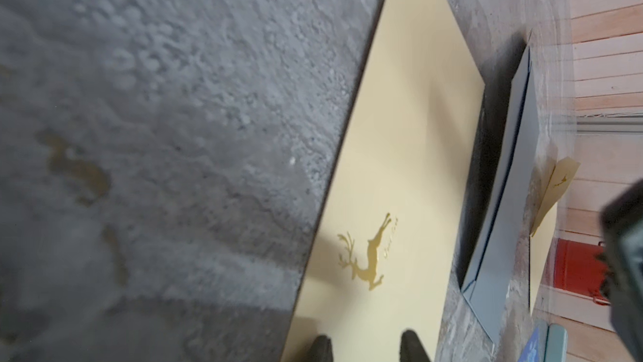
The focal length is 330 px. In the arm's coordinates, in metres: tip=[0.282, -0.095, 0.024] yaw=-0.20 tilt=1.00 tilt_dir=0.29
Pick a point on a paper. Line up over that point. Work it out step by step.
Paper: pixel (375, 281)
Where the gripper would land: (340, 334)
Gap right in the picture ≈ 0.019 m
Gap up in the picture ≈ 0.010 m
Picture right, in the arm's axes = (cos(yaw), sin(yaw)) = (cos(-0.20), sin(-0.20)) = (0.980, -0.199)
Picture up, in the arm's axes = (-sin(yaw), cos(yaw)) = (0.199, 0.980)
Move = gap right × picture right + gap up × picture up = 0.019 × (0.980, -0.199) + 0.010 × (0.199, 0.980) = (0.021, 0.006) m
Goal = tip + move = (0.282, -0.095) + (0.021, 0.006) = (0.303, -0.089) m
Distance to move = √(0.021² + 0.006²) = 0.022 m
Lined up before the move (within 0.02 m)? 0.022 ≥ 0.02, so no
